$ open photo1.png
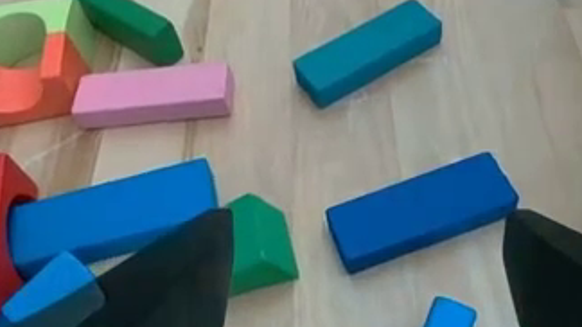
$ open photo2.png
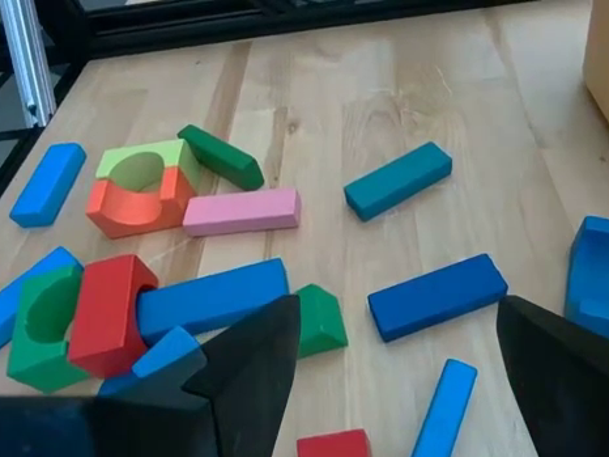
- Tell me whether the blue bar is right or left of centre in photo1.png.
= right
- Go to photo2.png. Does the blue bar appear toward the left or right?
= right
